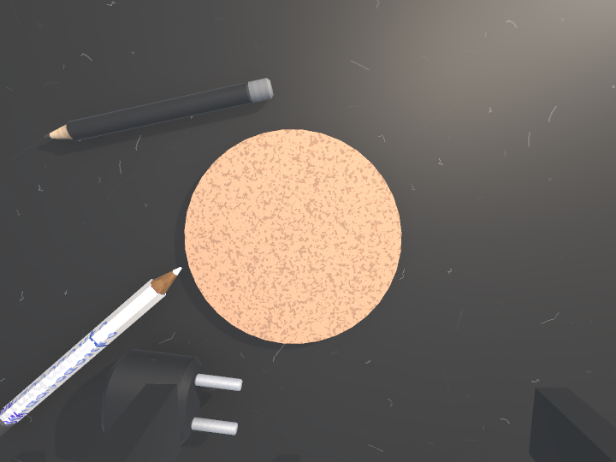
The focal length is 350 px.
What distance separates the pencil at (85, 349) from the camera?
(A) 95 millimetres
(B) 140 millimetres
Answer: B
Is distance camera to the spot at pixel (177, 176) smaller than 270 millimetres?
(A) No
(B) Yes
Answer: B
Could you estimate how far the coaster at (293, 236) is from the camera?
(A) 136 millimetres
(B) 264 millimetres
Answer: A
